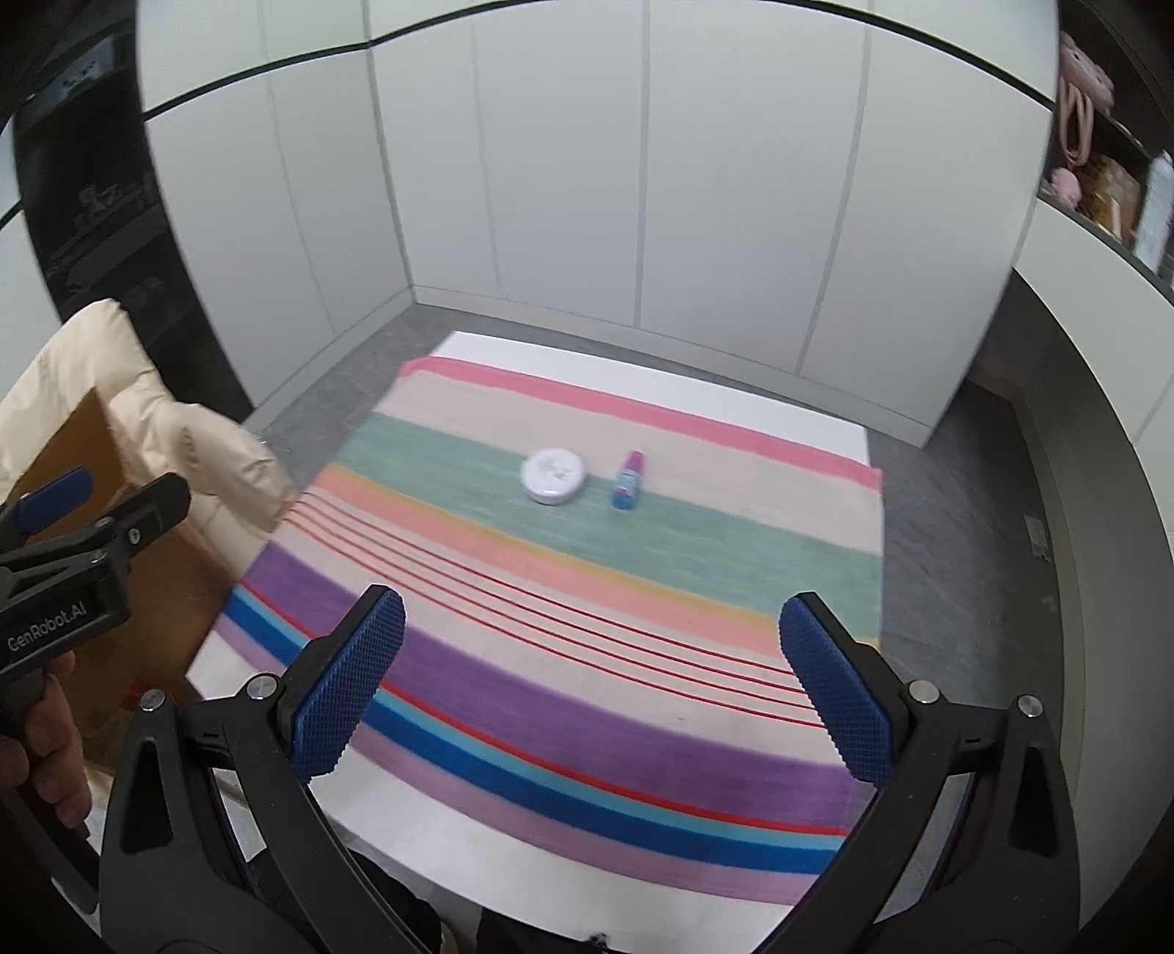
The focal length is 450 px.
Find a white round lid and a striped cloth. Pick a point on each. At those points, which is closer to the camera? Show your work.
White round lid: pixel (552, 475), depth ≈ 39.9 cm
Striped cloth: pixel (588, 687), depth ≈ 29.0 cm
Depths: 29.0 < 39.9
Closer to the camera: striped cloth
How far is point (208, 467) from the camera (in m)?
0.39
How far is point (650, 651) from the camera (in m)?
0.31
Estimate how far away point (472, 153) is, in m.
1.04
